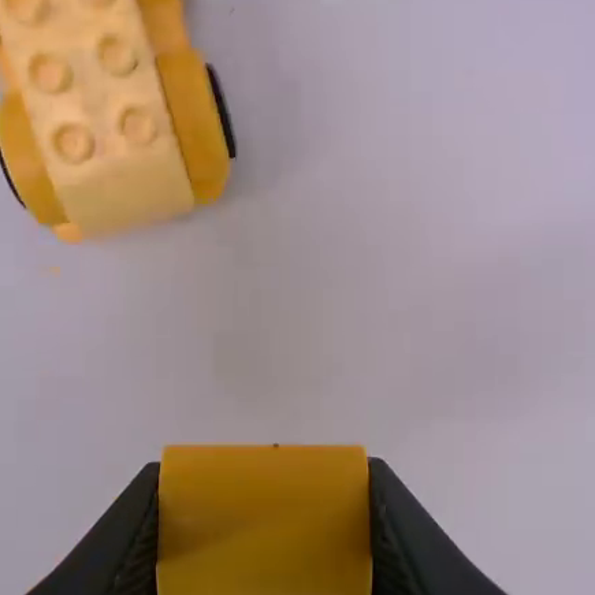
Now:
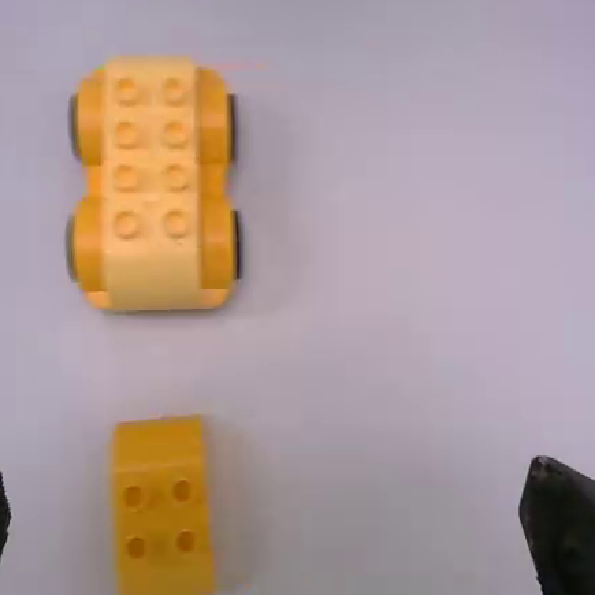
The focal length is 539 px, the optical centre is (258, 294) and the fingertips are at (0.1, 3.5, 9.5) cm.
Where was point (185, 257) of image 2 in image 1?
[163, 167]
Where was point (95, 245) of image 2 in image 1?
[38, 176]
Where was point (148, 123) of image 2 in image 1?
out of view
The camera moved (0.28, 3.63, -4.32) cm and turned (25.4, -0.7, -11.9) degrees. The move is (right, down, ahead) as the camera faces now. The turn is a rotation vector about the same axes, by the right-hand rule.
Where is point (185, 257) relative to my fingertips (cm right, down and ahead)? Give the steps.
Match in image 1: (163, 167)
Lens distortion: small
With the camera's turn undone = (163, 167) rotated by (-25.4, 0.7, 11.9) degrees = (174, 392)
Shift in y = 392 - 257 = 135 px
Pixels from centre = 392 - 294 = 98 px
Depth = (focal length * move down - pixels from centre * move ahead) / shift = (539 * 3.63 - 98 * (-4.32)) / 135 = (1956.57 - (-423.36)) / 135 = 2379.93 / 135 = 17.6 cm
Right of the camera = (x - centre x) * depth / focal length = (185 - 258) * 17.6 / 539 = -2.4 cm
Down from the camera = (y - centre y) * depth / focal length = (257 - 294) * 17.6 / 539 = -1.2 cm
Offset = (right, down, depth) - fingertips = (-2.4, -1.2, 17.6) - (0.1, 3.5, 9.5) = (-2.5, -4.7, 8.1) cm
If I closed now, would that point be between the fingertips? no
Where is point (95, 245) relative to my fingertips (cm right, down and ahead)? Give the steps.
Match in image 1: (38, 176)
Lens distortion: small
With the camera's turn undone = (38, 176) rotated by (-25.4, 0.7, 11.9) degrees = (53, 375)
Shift in y = 375 - 245 = 130 px
Pixels from centre = 375 - 294 = 81 px
Depth = (focal length * move down - pixels from centre * move ahead) / shift = (539 * 3.63 - 81 * (-4.32)) / 130 = (1956.57 - (-349.92)) / 130 = 2306.49 / 130 = 17.7 cm
Right of the camera = (x - centre x) * depth / focal length = (95 - 258) * 17.7 / 539 = -5.4 cm
Down from the camera = (y - centre y) * depth / focal length = (245 - 294) * 17.7 / 539 = -1.6 cm
Offset = (right, down, depth) - fingertips = (-5.4, -1.6, 17.7) - (0.1, 3.5, 9.5) = (-5.5, -5.1, 8.2) cm
If I closed now, would that point be between the fingertips? no
